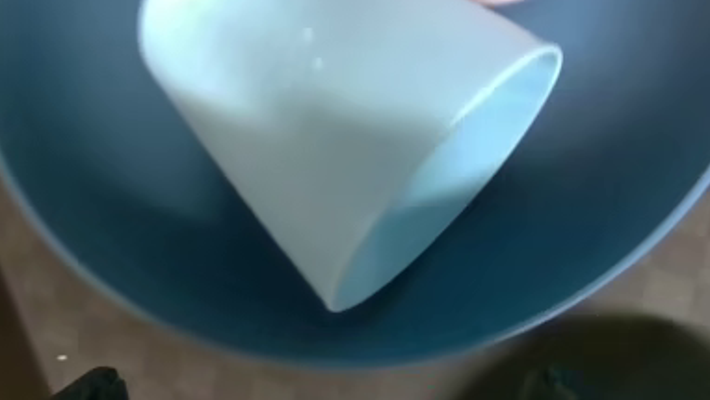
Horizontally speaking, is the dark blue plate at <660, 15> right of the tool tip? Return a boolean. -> true
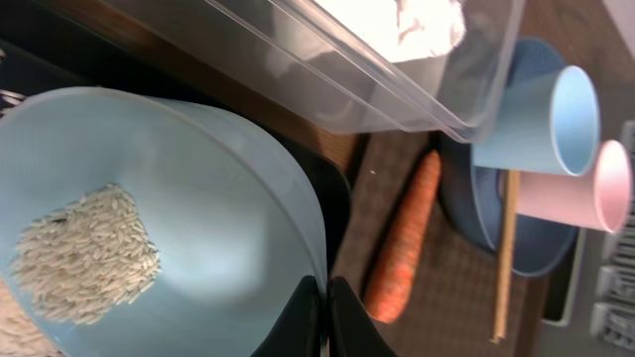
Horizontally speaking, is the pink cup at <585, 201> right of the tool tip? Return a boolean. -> true
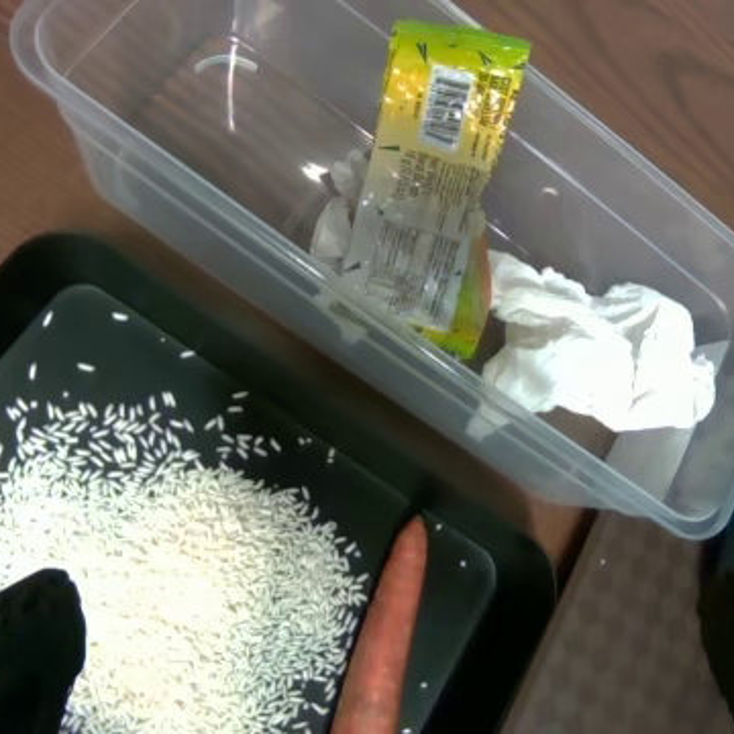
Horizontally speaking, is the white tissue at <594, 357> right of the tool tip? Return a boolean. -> true
